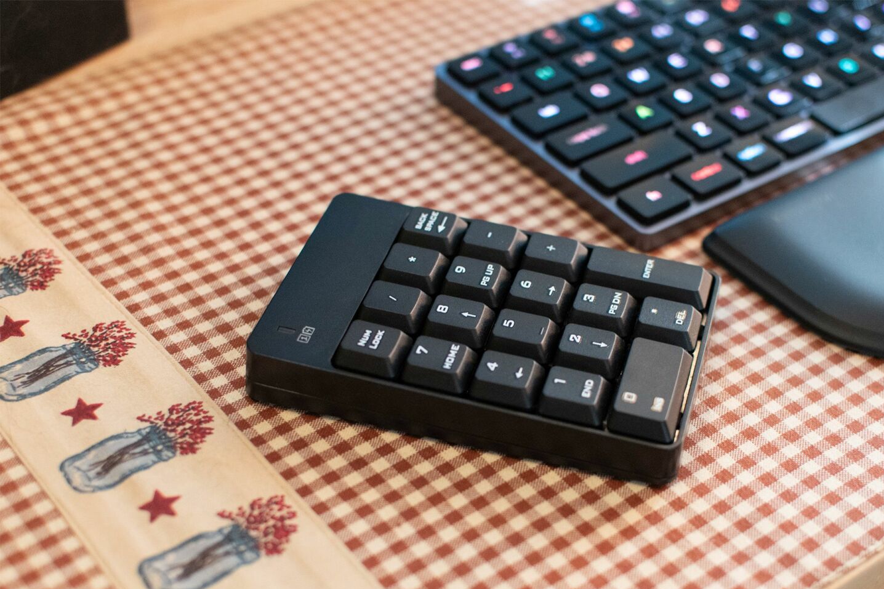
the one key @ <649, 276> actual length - 3.5 cm
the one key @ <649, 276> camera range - 43.3 cm
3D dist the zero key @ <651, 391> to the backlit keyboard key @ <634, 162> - 11.4 cm
